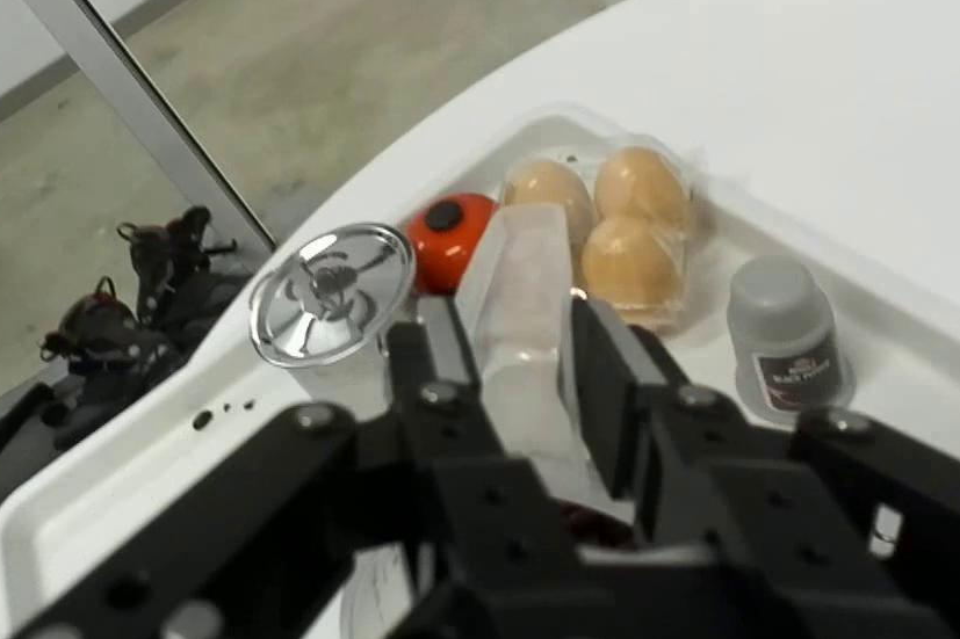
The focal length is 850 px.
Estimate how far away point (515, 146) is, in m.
0.516
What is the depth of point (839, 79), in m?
0.463
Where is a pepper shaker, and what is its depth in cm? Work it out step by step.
Location: (785, 333)
Endpoints: (732, 345), (833, 322)
Apparent size = √((833 − 732)² + (345 − 322)²) = 104 px
Physical size ≈ 3.9 cm
Depth = focal length × physical size ÷ apparent size = 850 × 3.9 ÷ 104 = 31.9 cm
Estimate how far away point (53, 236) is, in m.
2.410
